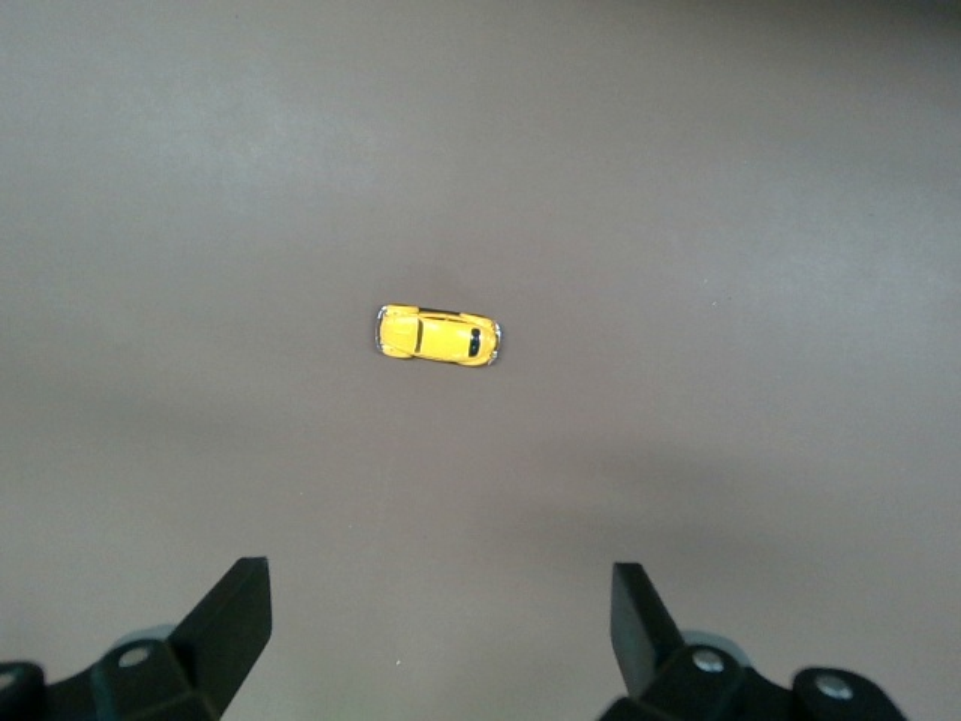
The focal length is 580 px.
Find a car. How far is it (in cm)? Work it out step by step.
Position in the image: (437, 335)
Endpoints: (377, 328), (501, 343)
Apparent size = sqrt((501 - 377)^2 + (343 - 328)^2) = 125 px
Actual size ≈ 11.3 cm
Distance from the camera = focal length * actual size / apparent size = 580 * 11.3 / 125 = 52.4 cm
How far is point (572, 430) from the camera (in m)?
0.564
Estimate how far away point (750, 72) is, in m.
0.513
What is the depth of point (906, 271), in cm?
54.2
